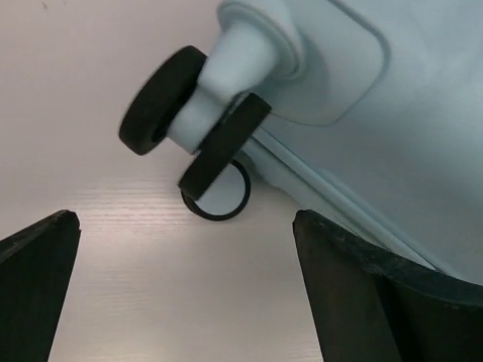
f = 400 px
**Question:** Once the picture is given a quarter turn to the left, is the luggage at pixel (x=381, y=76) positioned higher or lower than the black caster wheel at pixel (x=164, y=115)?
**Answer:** Higher.

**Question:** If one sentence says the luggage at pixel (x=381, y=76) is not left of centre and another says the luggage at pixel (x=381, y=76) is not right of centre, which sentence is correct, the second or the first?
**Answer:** The first.

